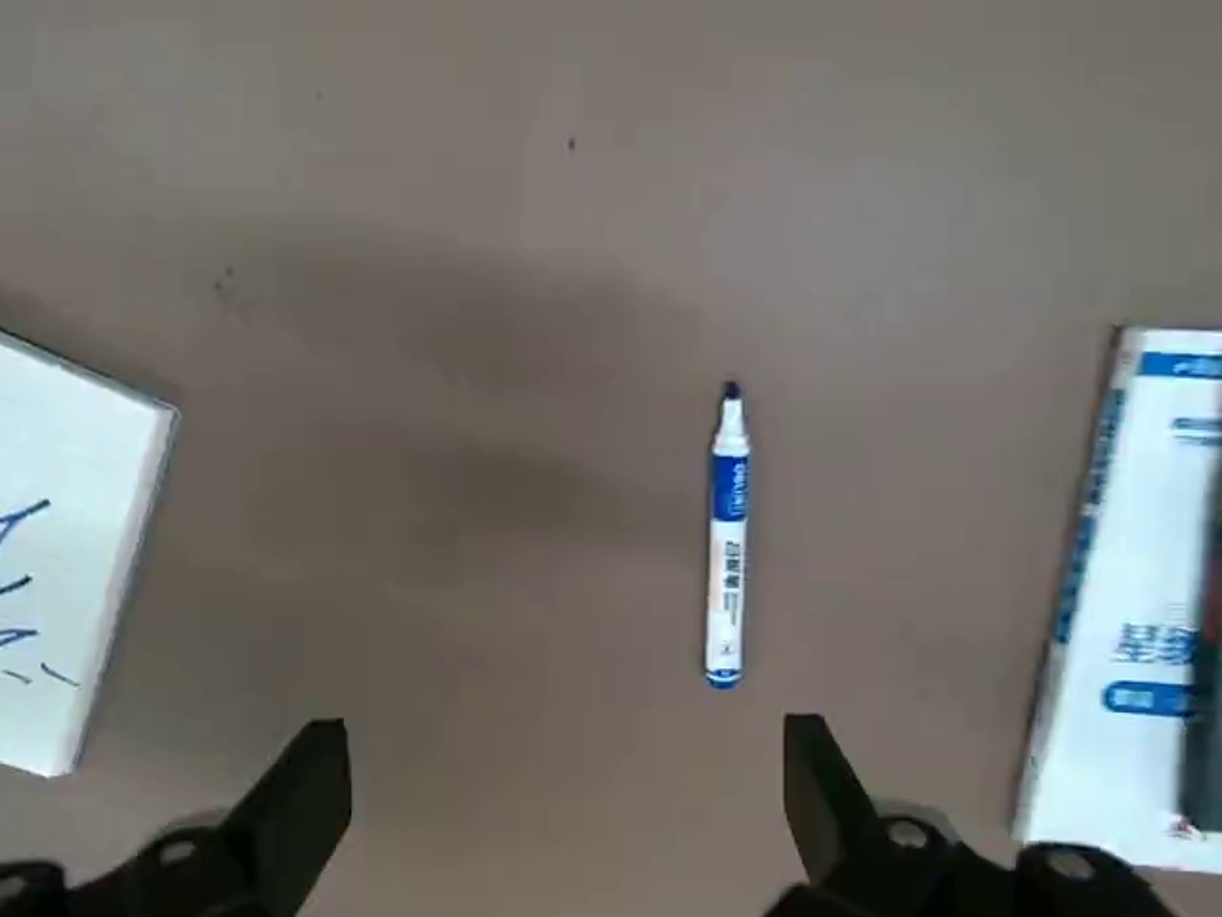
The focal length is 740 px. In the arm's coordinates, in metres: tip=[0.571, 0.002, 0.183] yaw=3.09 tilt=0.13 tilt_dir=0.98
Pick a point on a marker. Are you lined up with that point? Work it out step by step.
Marker: at (732, 447)
Spot straight below the gripper: (621, 497)
Error right in the picture ≈ 0.046 m
Error up in the picture ≈ 0.024 m
Picture right, in the arm's axes = (cos(yaw), sin(yaw)) = (cos(3.09), sin(3.09)) = (-0.999, 0.052)
Picture up, in the arm's axes = (-sin(yaw), cos(yaw)) = (-0.052, -0.999)
Move = error right · picture right + error up · picture up = 0.046 · (-0.999, 0.052) + 0.024 · (-0.052, -0.999) = (-0.047, -0.022) m
Goal = tip + move = (0.571, 0.002) + (-0.047, -0.022) = (0.524, -0.020) m
Distance to move = √((-0.047)² + (-0.022)²) = 0.052 m
Lined up (within 0.02 m)? 0.052 ≥ 0.02, so no
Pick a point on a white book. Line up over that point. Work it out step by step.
White book: at (83, 440)
Spot straight below the gripper: (621, 497)
Error right in the picture ≈ -0.242 m
Error up in the picture ≈ 0.026 m
Picture right, in the arm's axes = (cos(yaw), sin(yaw)) = (cos(3.09), sin(3.09)) = (-0.999, 0.052)
Picture up, in the arm's axes = (-sin(yaw), cos(yaw)) = (-0.052, -0.999)
Move = error right · picture right + error up · picture up = -0.242 · (-0.999, 0.052) + 0.026 · (-0.052, -0.999) = (0.240, -0.039) m
Goal = tip + move = (0.571, 0.002) + (0.240, -0.039) = (0.811, -0.037) m
Distance to move = √(0.240² + (-0.039)²) = 0.243 m
Lined up before moving (within 0.02 m)? 0.243 ≥ 0.02, so no
